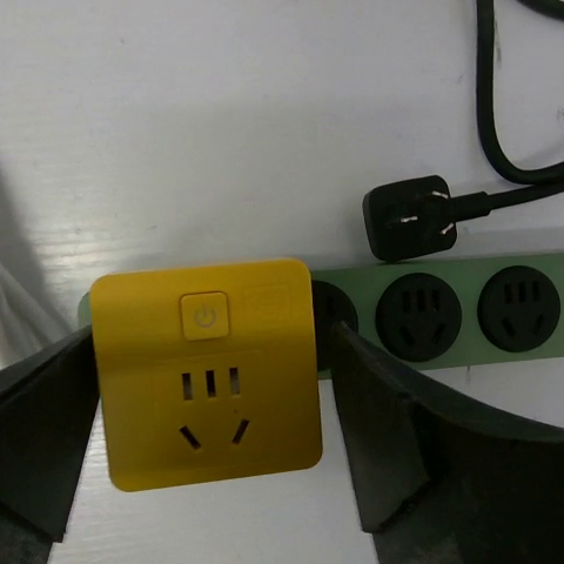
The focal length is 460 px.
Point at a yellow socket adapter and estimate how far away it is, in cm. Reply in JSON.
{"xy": [206, 370], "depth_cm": 12.3}
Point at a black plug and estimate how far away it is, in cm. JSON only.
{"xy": [410, 222], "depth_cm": 20.0}
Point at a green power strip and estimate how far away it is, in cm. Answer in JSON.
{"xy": [458, 310], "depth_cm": 18.9}
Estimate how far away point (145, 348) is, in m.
0.120
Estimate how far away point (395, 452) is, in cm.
8.9
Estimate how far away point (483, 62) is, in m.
0.213
